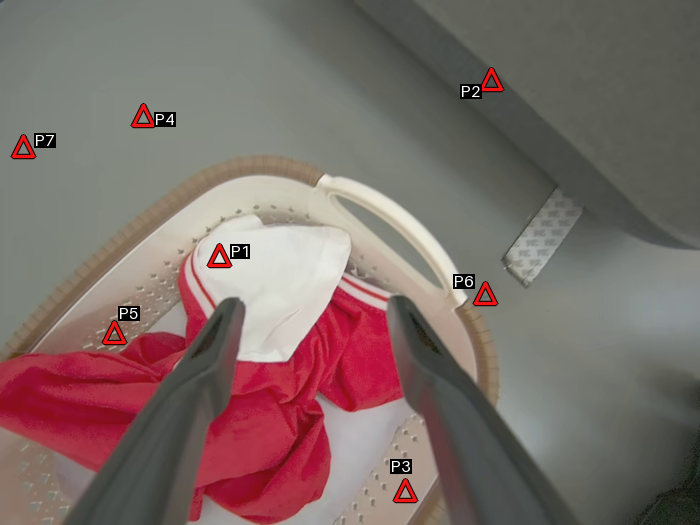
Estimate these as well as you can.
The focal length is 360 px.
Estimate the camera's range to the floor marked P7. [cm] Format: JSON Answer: {"value_cm": 34}
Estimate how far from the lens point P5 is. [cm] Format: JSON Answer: {"value_cm": 24}
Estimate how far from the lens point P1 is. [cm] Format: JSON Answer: {"value_cm": 25}
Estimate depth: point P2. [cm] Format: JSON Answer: {"value_cm": 33}
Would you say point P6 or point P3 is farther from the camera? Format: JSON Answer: {"value": "point P6"}
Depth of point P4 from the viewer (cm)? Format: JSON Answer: {"value_cm": 37}
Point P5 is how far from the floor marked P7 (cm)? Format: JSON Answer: {"value_cm": 27}
